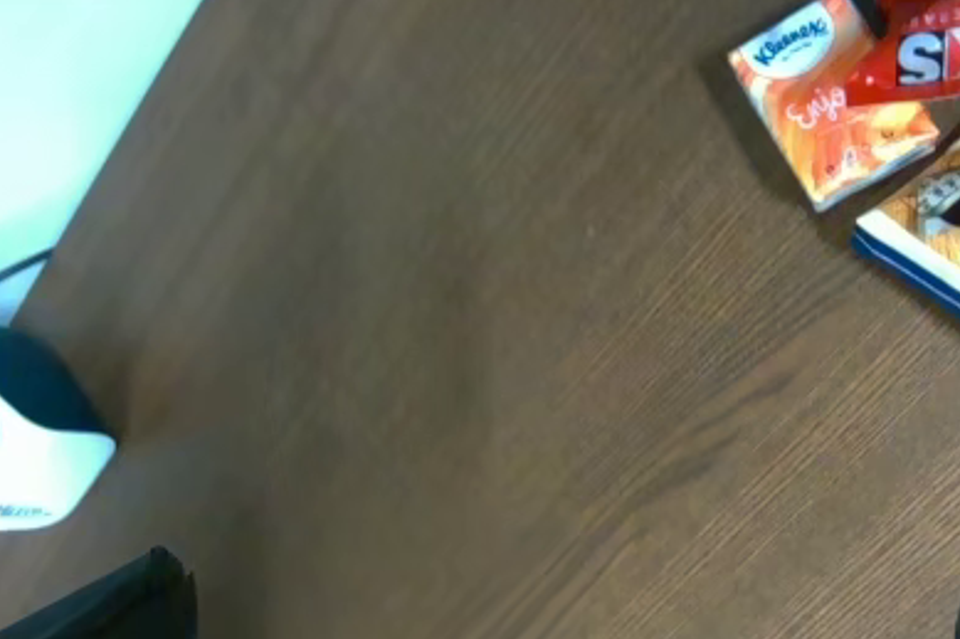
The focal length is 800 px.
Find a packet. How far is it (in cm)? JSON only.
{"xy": [845, 144], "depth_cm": 31.0}
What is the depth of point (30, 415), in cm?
46.9
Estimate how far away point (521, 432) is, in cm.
39.4
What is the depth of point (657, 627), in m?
0.362
